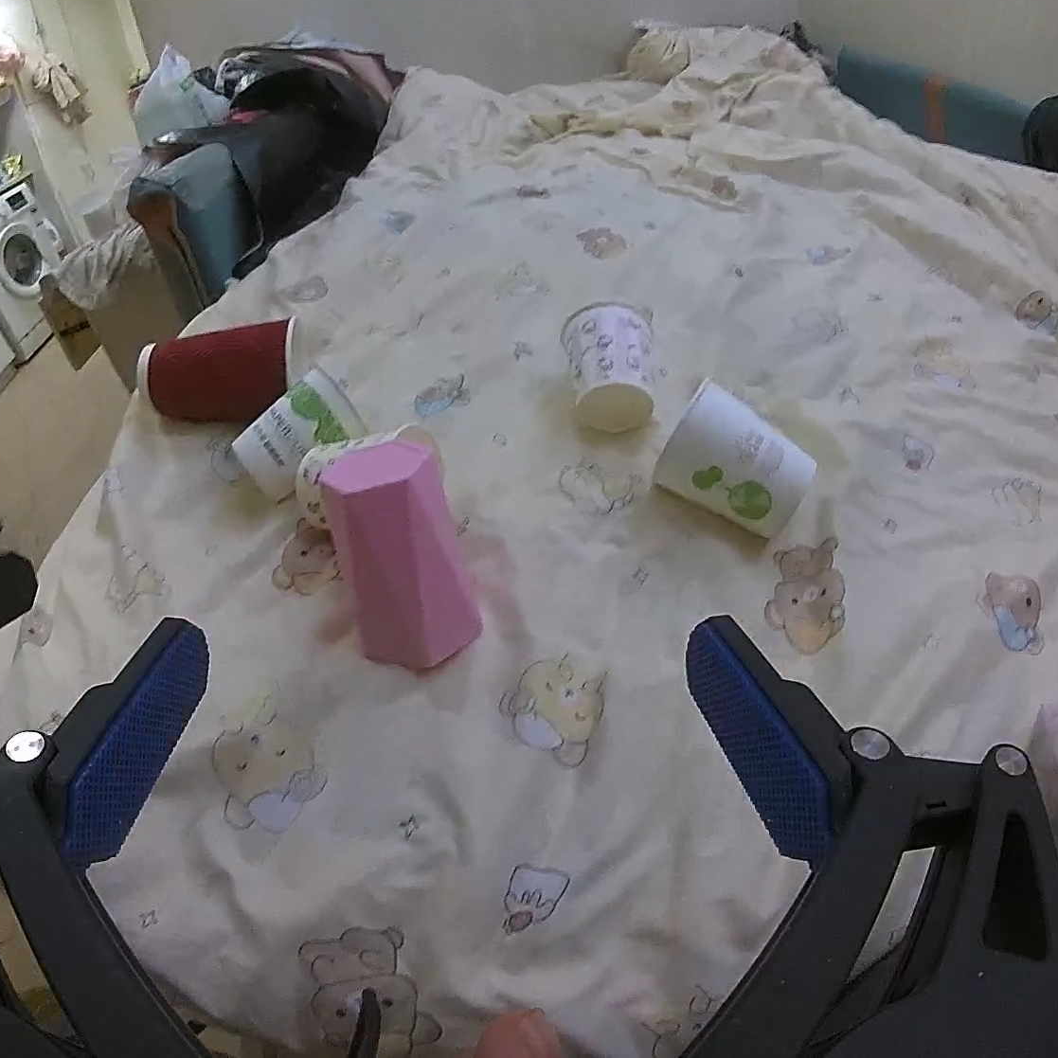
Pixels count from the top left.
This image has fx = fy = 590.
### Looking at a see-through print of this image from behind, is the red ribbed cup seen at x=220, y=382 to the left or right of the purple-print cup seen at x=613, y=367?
Right

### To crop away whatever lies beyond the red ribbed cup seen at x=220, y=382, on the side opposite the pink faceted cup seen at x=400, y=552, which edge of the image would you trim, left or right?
Left

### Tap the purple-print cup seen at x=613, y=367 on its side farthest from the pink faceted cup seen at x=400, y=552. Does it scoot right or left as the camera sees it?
Left

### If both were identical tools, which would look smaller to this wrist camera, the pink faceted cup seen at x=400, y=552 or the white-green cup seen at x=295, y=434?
The white-green cup

